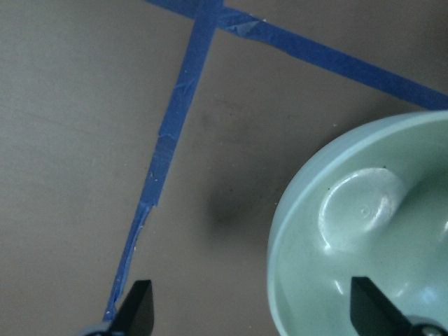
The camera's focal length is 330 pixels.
Would the gripper still be short of the green bowl at 364,231 after advancing 0.05 meters in the direction it points? Write 1 for yes and 0 for no.
0
Up or down, going by the wrist camera, to point the end effector at the green bowl at 364,231?
Up.
How much lateral travel brings the tool tip in line with the green bowl at 364,231? Round it.
0.07 meters to the right.
